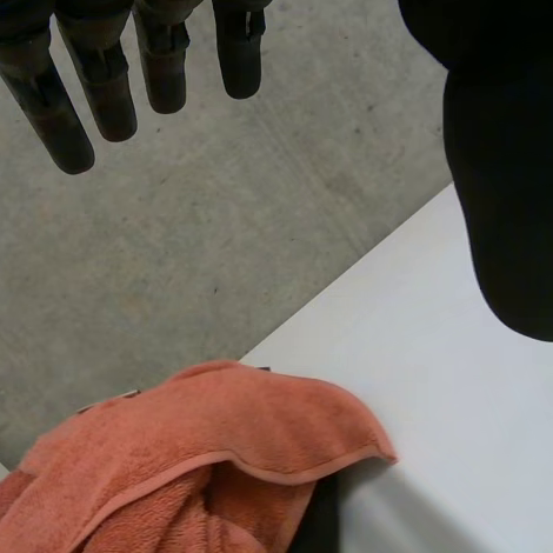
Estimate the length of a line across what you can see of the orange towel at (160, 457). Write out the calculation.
True size: about 26.5 cm
Endpoints: (25, 457), (397, 457)
Size in pixels = 397 - 25 = 372 px
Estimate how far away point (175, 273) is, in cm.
63.5
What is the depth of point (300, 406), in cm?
32.9
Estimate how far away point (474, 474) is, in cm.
24.8
